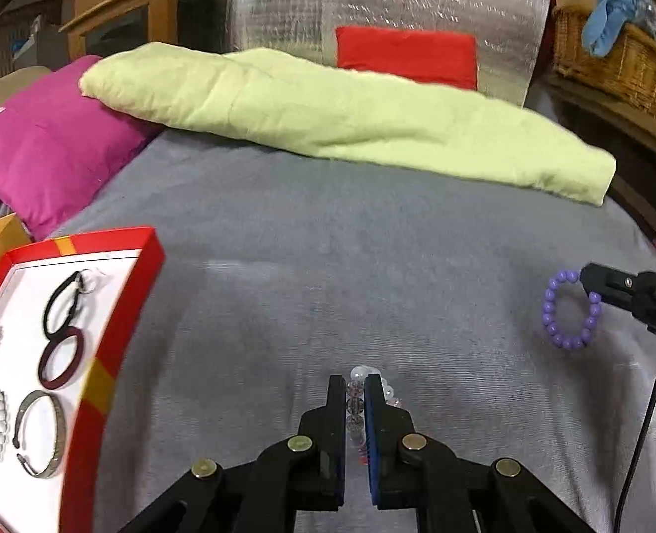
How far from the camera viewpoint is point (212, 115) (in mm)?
344

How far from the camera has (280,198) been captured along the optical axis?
0.307 meters

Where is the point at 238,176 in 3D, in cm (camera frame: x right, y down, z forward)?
(-10.7, -10.9, 34.4)

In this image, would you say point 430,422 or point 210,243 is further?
point 210,243

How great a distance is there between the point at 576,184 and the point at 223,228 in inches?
20.27

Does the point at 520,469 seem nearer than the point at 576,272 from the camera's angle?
Yes

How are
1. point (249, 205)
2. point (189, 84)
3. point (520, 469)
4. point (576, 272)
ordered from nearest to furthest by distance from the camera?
point (520, 469)
point (576, 272)
point (249, 205)
point (189, 84)

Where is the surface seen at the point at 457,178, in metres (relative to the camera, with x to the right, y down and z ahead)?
(0.170, -0.122, 0.375)

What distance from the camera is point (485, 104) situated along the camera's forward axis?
16.30 inches

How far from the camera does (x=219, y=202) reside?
30.2 cm

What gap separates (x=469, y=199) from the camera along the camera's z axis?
33.1cm

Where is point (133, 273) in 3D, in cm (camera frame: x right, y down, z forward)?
(-13.3, 0.1, 17.9)

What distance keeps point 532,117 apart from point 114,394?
0.642 m

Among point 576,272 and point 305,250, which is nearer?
point 576,272

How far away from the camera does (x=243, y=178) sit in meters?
0.339

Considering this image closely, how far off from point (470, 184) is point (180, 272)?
0.354 metres

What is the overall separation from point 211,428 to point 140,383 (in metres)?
0.057

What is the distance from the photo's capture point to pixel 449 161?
37.8 cm

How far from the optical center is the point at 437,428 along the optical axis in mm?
139

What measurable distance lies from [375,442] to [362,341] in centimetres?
11.0

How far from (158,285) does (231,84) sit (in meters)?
0.282

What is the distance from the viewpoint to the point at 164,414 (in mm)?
140

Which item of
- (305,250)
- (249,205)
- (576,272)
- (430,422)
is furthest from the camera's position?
(249,205)
